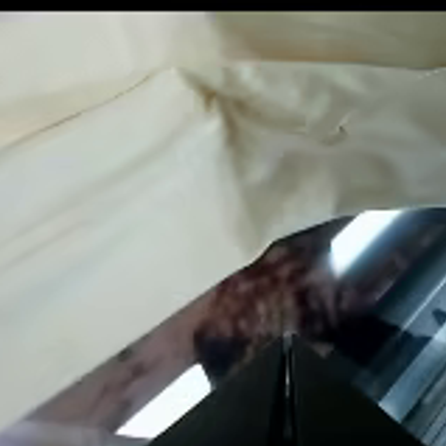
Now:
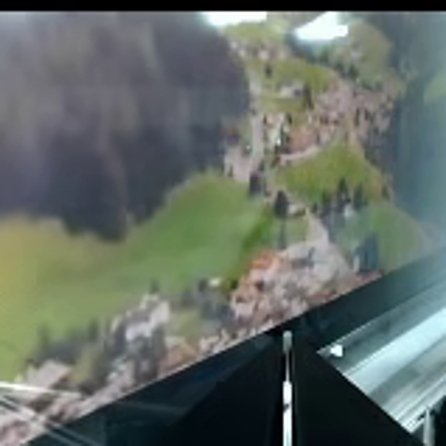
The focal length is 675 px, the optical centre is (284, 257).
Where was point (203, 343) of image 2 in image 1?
out of view
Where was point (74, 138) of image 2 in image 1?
out of view
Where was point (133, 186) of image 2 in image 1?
out of view
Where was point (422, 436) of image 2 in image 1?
out of view
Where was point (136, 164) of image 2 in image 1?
out of view
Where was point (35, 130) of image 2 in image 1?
out of view
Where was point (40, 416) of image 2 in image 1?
out of view
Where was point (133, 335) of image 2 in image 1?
out of view
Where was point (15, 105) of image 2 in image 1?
out of view
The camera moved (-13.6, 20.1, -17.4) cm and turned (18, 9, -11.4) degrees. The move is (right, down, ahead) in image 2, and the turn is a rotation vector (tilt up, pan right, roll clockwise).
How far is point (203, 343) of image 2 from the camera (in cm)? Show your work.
Match in image 1: out of view, so can't triangulate
Estimated depth ≈ 47.3 cm
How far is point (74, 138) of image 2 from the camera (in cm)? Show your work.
Match in image 1: out of view, so can't triangulate
Estimated depth ≈ 35.1 cm
